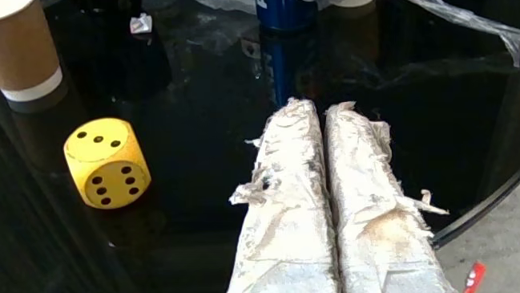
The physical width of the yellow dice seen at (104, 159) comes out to 5.1 cm.
